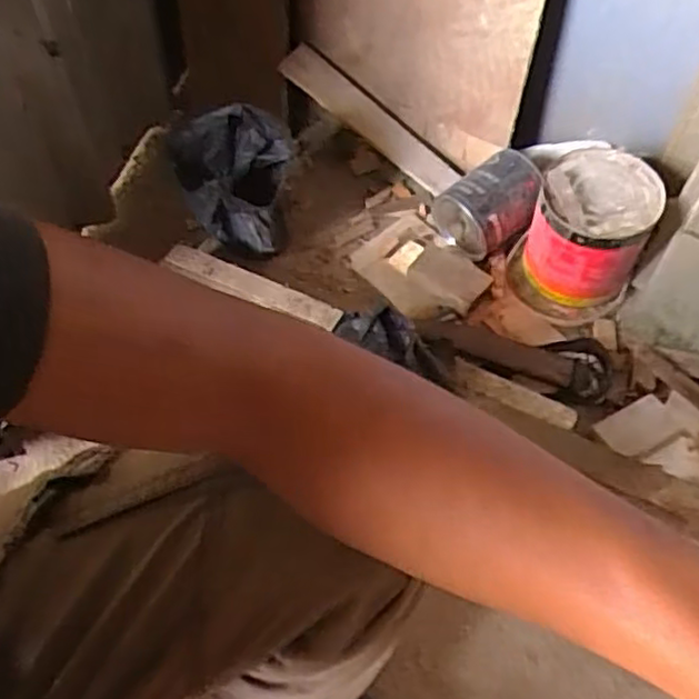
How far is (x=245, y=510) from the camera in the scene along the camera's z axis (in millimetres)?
344

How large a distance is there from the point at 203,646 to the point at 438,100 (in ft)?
3.019

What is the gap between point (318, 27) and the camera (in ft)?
3.694

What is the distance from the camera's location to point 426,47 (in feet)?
3.415

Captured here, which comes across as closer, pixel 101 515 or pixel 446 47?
pixel 101 515

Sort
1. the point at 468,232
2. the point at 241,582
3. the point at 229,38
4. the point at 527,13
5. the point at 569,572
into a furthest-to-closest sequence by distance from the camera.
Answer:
the point at 229,38 > the point at 468,232 > the point at 527,13 > the point at 241,582 > the point at 569,572

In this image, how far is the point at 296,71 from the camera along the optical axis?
3.824 ft

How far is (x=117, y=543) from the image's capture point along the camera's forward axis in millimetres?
365

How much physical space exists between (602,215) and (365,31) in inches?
18.05

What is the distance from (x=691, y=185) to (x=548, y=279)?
21.3 cm

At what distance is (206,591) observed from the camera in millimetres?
353

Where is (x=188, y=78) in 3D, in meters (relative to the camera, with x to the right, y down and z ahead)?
(-0.281, -0.473, 1.257)

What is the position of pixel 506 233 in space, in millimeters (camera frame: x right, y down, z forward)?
(215, -159, 992)

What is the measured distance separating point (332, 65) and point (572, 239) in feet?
1.634

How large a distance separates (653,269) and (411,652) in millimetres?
584

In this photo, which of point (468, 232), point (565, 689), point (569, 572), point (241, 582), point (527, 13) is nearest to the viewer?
point (569, 572)

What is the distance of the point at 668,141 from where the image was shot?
0.990m

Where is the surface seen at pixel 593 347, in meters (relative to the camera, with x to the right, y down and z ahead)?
(0.320, -0.003, 0.945)

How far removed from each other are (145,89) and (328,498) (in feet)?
3.841

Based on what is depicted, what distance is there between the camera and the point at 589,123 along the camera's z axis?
103.8cm

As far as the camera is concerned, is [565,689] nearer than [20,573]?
No

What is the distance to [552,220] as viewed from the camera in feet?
3.032

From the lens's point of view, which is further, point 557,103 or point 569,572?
point 557,103
